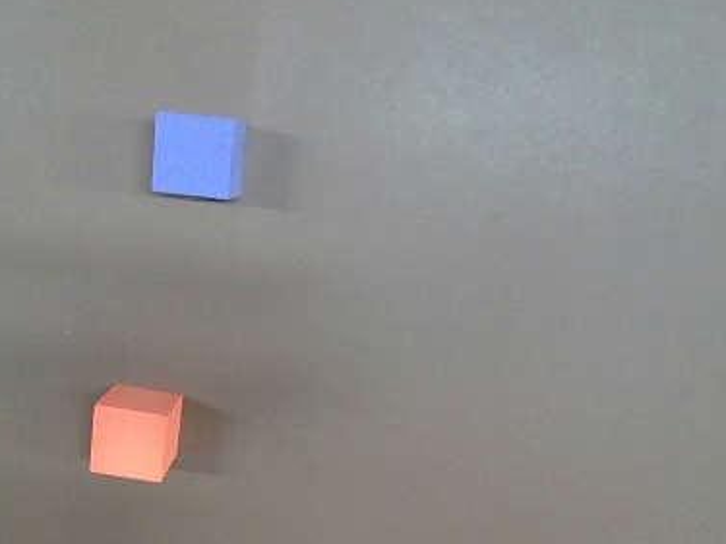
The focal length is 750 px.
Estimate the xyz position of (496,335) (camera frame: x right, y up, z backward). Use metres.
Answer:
(0.114, -0.056, -0.649)

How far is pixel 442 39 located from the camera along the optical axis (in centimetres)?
61.1

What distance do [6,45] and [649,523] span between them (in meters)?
0.694

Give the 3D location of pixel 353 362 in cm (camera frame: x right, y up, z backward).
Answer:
(-0.9, -8.0, -65.4)

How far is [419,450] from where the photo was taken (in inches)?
26.25

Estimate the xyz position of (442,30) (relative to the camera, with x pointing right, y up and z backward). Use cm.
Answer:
(6.2, 18.9, -61.0)

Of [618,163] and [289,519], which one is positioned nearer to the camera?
[618,163]

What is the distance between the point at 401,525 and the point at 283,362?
0.189m

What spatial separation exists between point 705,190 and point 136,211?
472 mm

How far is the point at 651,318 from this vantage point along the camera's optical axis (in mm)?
645

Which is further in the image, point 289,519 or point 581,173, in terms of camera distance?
point 289,519

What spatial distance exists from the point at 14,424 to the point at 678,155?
0.624 m

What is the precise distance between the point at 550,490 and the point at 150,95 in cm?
48.8

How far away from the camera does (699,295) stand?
2.105 feet

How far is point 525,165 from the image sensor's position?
626 millimetres

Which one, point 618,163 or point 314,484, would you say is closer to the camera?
point 618,163

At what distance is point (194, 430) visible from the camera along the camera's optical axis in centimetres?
66.6

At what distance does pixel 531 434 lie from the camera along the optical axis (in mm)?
663

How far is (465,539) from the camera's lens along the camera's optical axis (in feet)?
2.231

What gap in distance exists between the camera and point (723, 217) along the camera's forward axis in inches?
24.85

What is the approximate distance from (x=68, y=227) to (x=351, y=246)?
244 mm
